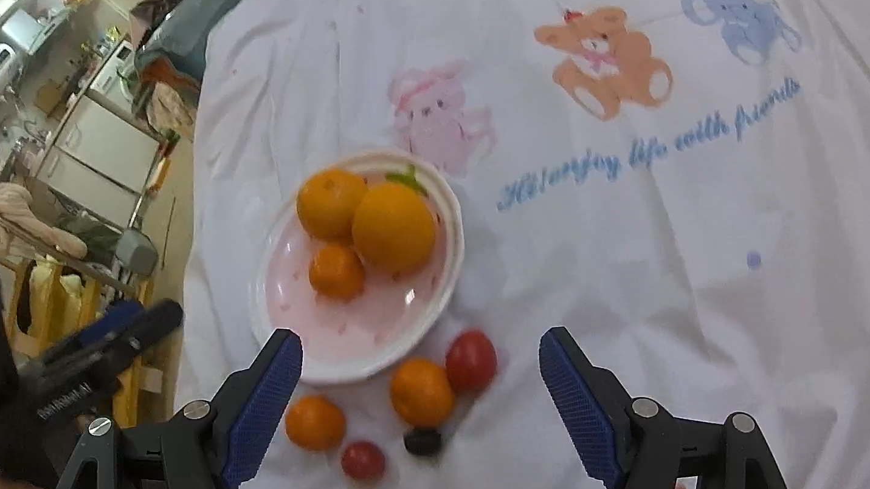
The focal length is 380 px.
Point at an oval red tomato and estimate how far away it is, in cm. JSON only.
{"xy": [470, 358], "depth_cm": 20.7}
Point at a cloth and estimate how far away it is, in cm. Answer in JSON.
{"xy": [714, 211], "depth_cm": 18.1}
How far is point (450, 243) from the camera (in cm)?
25.9
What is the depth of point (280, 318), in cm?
30.1
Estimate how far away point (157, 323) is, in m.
0.162
